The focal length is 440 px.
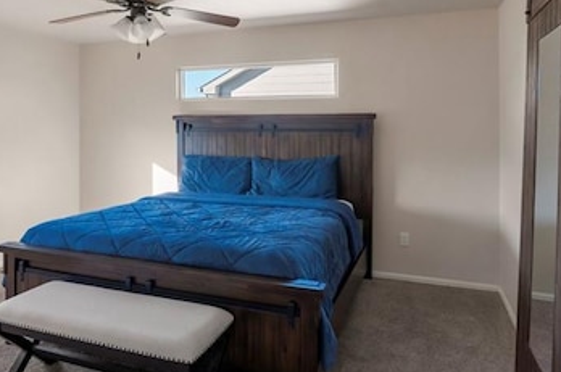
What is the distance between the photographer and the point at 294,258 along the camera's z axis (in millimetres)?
2300

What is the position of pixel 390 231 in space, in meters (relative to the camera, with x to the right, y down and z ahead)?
(0.98, 0.38, 4.16)

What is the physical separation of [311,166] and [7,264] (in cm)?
247

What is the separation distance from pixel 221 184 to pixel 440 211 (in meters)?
1.98

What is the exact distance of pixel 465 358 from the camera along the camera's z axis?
9.11 feet

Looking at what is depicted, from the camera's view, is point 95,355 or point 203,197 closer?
point 95,355

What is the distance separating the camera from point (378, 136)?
13.4 ft

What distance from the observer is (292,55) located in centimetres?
426

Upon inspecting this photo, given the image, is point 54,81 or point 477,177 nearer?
point 477,177

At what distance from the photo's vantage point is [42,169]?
15.3 ft

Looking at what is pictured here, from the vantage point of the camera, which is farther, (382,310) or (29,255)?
(382,310)

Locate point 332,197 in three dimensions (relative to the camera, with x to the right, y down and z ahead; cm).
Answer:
(44, 7, 391)

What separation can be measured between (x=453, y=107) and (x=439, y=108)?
0.12 metres

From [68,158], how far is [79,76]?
999mm

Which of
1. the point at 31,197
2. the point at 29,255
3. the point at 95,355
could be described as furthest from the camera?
the point at 31,197

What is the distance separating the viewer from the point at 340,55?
412 cm

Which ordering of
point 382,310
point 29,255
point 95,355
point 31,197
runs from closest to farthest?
1. point 95,355
2. point 29,255
3. point 382,310
4. point 31,197

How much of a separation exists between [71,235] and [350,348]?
1832 millimetres

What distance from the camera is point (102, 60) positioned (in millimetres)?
4907

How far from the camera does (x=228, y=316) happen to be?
2.17m

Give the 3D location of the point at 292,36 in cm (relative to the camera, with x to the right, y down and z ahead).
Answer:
(11, -150, 423)

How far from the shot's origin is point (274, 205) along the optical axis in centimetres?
365

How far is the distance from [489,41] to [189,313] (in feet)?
10.7
